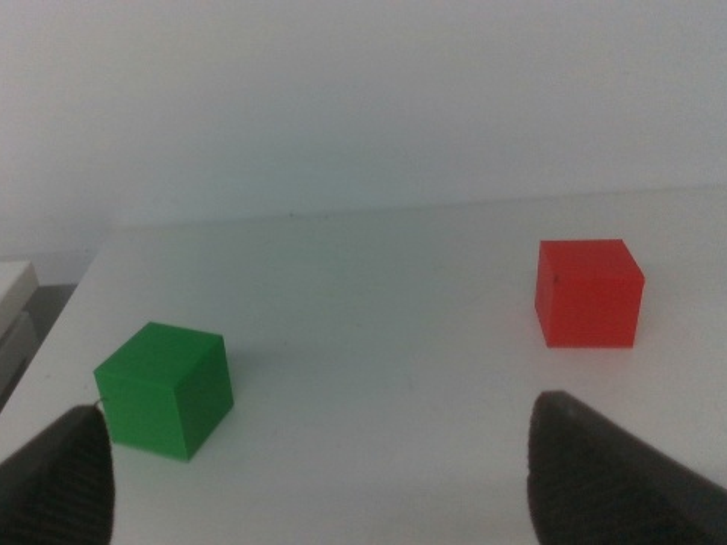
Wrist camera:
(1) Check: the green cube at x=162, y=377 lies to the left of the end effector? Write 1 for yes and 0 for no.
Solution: 1
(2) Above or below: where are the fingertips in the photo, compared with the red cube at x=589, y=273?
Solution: In the photo, the fingertips are below the red cube at x=589, y=273.
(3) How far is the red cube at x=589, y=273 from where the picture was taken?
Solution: The red cube at x=589, y=273 sits about 42.1cm away.
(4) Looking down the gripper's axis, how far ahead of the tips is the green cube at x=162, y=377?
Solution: Looks like 22.2cm.
